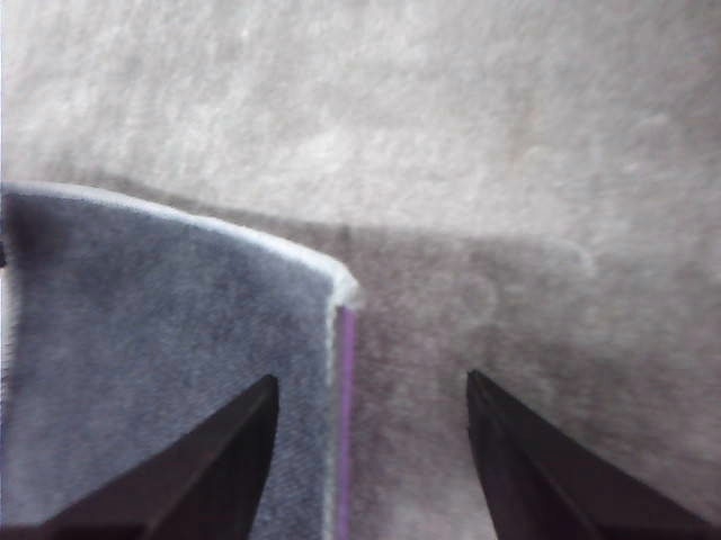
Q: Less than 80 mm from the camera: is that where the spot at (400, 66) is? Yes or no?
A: No.
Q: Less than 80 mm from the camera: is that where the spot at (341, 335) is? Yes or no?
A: No.
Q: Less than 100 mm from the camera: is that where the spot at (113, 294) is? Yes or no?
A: No.
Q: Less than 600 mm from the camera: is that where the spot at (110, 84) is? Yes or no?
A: Yes.
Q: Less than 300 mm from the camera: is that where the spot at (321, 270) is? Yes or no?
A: Yes.
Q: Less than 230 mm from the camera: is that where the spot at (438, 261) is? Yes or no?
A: Yes.
